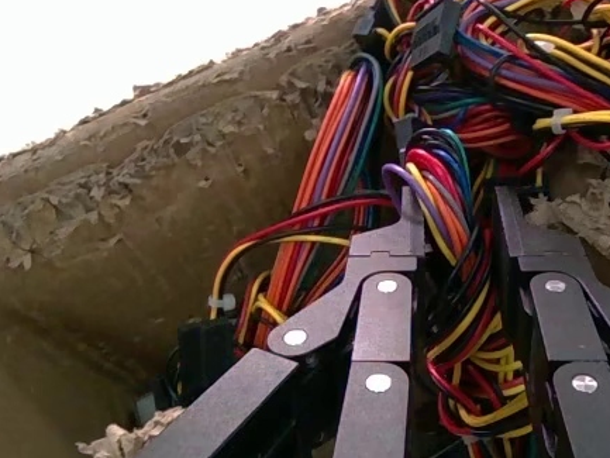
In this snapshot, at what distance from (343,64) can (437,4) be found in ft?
0.180

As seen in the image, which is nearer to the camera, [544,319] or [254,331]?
[544,319]

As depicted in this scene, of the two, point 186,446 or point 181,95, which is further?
point 181,95

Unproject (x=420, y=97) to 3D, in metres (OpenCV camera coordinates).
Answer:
(0.036, -0.041, 0.187)

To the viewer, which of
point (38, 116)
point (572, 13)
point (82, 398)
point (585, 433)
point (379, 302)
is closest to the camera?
point (585, 433)

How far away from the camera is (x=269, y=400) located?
90 millimetres

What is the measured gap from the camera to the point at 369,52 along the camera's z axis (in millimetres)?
205

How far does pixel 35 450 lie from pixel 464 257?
0.149 m

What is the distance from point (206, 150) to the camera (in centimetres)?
22.1

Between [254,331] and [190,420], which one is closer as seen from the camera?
[190,420]

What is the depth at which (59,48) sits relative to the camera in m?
0.713

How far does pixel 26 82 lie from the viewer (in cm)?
69.1

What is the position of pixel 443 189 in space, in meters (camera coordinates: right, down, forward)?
(0.033, -0.009, 0.143)

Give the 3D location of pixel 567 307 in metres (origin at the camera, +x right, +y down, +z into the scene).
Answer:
(0.044, 0.014, 0.099)

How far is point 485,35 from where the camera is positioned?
16.9 cm

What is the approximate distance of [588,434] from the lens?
7.5 centimetres

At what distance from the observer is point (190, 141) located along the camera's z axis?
21.8cm

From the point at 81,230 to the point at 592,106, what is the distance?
171 mm

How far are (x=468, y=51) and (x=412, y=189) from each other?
53mm

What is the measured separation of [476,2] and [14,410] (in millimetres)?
188

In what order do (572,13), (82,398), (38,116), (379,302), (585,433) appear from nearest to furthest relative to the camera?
(585,433) < (379,302) < (572,13) < (82,398) < (38,116)

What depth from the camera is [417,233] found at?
0.433ft

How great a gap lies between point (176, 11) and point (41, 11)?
0.588ft
